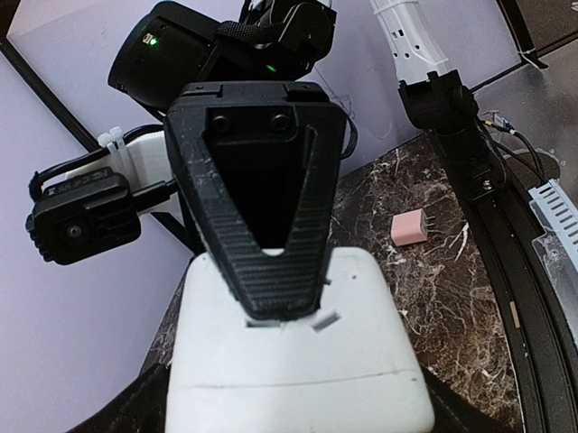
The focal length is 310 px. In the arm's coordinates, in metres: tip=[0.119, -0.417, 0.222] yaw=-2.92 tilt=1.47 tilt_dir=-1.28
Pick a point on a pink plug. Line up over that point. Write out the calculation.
Pink plug: pixel (410, 225)
Where the gripper would land: below the picture
Error right in the picture ≈ 0.063 m
Error up in the picture ≈ 0.263 m
Picture right, in the arm's axes = (cos(yaw), sin(yaw)) = (cos(-2.92), sin(-2.92)) = (-0.976, -0.220)
Picture up, in the arm's axes = (-sin(yaw), cos(yaw)) = (0.220, -0.976)
Move = error right × picture right + error up × picture up = 0.063 × (-0.976, -0.220) + 0.263 × (0.220, -0.976) = (-0.004, -0.271) m
Goal = tip + move = (0.119, -0.417) + (-0.004, -0.271) = (0.115, -0.688) m
Length of the move = √((-0.004)² + (-0.271)²) = 0.271 m
Already lined up (within 0.02 m)? 0.271 ≥ 0.02, so no
